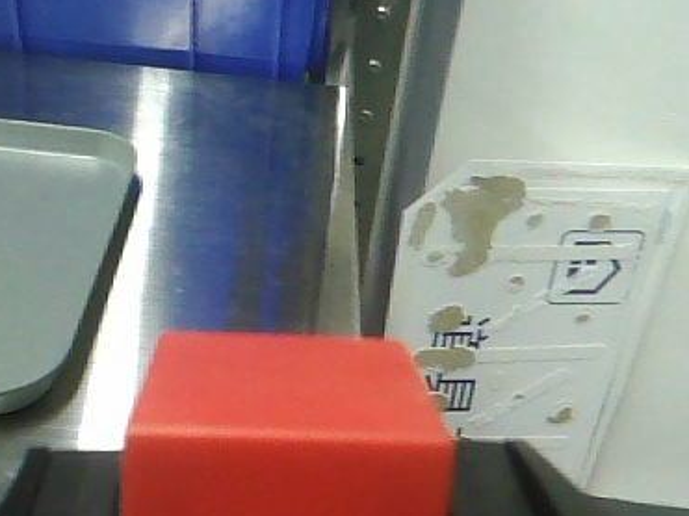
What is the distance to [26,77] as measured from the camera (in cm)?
63.9

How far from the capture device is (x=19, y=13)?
658 millimetres

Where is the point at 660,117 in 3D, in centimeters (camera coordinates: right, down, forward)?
(31.4, -14.0, 94.3)

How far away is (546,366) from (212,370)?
3.441 feet

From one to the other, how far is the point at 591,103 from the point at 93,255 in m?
0.61

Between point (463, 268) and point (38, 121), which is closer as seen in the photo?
point (38, 121)

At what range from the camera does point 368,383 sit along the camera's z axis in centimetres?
10.7

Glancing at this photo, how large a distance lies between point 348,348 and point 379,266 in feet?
3.04

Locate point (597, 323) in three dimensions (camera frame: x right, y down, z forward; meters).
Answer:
(0.293, 0.077, 1.093)

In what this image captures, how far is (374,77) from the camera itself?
2.696ft

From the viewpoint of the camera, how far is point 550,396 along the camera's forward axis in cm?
114.1

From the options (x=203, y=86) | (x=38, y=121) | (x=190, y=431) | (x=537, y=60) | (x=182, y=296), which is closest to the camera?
(x=190, y=431)

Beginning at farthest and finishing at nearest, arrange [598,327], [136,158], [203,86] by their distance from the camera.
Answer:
[598,327], [203,86], [136,158]

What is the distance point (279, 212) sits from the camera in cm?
52.7

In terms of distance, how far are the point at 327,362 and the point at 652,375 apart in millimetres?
1122

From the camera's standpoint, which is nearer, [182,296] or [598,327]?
[182,296]

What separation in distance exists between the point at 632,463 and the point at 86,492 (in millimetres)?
1239

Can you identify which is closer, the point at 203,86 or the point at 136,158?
the point at 136,158

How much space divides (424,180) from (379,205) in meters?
0.06

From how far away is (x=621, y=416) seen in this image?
1197 millimetres

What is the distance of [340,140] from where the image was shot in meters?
0.61

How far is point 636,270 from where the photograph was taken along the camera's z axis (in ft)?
3.47

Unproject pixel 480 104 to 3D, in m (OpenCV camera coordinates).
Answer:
(0.135, -0.153, 0.923)
